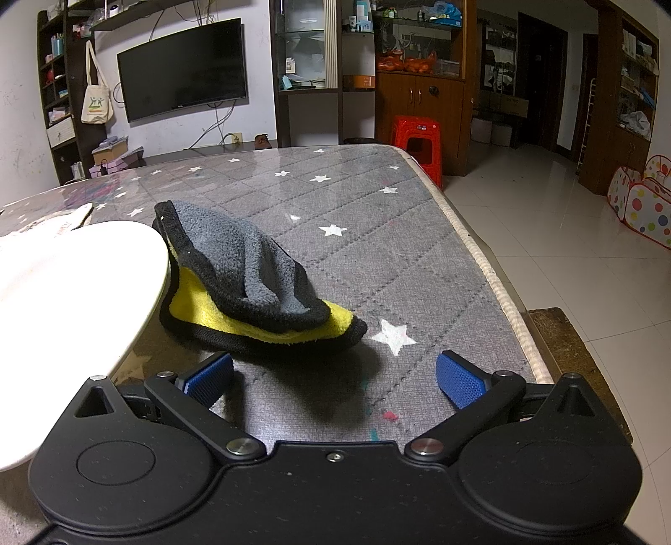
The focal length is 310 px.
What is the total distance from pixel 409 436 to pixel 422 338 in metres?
0.062

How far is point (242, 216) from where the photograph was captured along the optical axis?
299mm

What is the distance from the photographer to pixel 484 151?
3.111 metres

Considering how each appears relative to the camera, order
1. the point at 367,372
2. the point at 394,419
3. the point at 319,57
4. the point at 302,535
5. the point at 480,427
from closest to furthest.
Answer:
the point at 302,535 < the point at 480,427 < the point at 394,419 < the point at 367,372 < the point at 319,57

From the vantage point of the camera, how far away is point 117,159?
1.878 m

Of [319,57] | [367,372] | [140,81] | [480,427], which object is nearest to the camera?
[480,427]

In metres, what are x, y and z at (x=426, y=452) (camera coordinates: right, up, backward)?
(0.018, -0.034, -0.053)

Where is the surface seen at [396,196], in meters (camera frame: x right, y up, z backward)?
(0.068, 0.089, -0.333)

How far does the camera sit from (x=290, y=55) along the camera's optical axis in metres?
1.516

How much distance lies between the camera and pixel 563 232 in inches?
67.05

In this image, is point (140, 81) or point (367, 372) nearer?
point (367, 372)

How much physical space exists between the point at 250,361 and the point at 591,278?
6.128 ft

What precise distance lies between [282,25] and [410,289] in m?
1.983

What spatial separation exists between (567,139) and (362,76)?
3694 mm

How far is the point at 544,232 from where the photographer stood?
1696 millimetres

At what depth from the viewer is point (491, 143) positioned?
337.7cm

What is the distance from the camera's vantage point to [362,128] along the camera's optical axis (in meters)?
2.059

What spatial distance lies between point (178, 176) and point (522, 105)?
4.411m

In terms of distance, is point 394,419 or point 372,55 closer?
point 394,419

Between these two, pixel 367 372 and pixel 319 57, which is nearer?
pixel 367 372

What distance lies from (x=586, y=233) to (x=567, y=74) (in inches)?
133.76

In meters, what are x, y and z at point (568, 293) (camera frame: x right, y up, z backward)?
(1.134, -0.078, -1.217)

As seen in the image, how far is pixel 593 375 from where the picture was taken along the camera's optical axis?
39.2 cm
